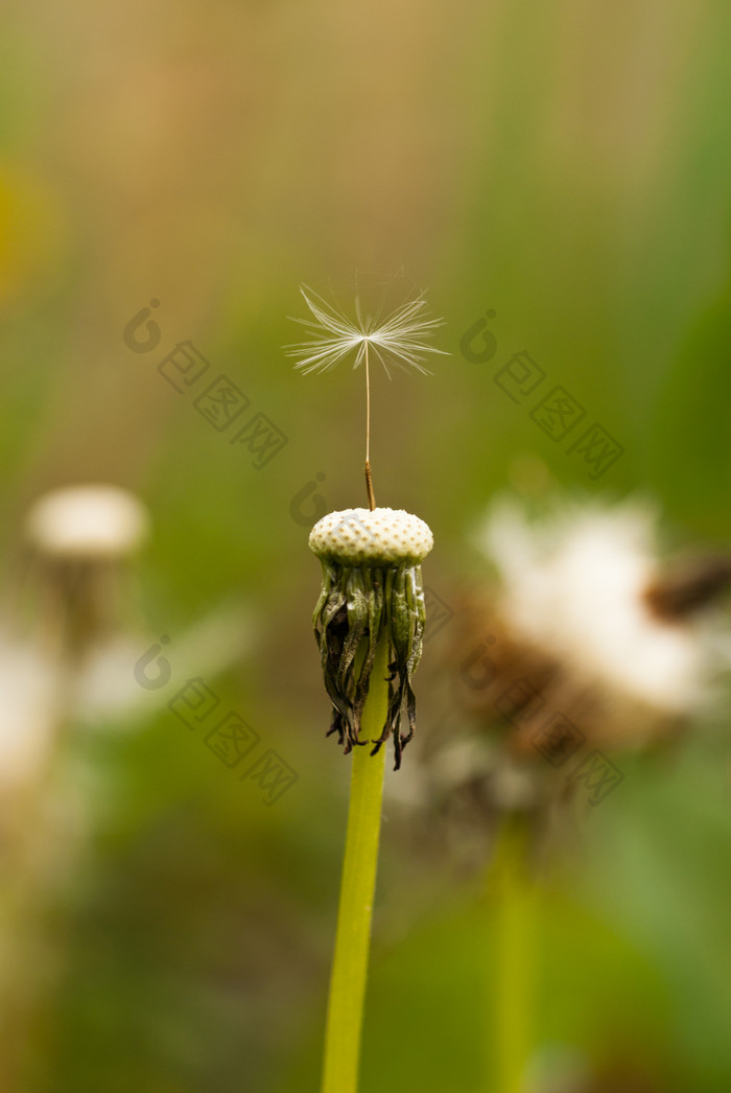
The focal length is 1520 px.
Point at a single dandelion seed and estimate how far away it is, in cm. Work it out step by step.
Pixel: (361, 342)
Edges: (285, 347), (447, 355)
Size in pixels = sqrt((447 - 285)**2 + (355 - 347)**2) = 162 px
True size ~ 1.2 cm
Depth = focal length * true size / size in pixels = 1520 * 1.2 / 162 = 11.3 cm
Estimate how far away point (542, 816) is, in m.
0.146
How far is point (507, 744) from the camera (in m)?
0.146
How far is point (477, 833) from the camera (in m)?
0.148
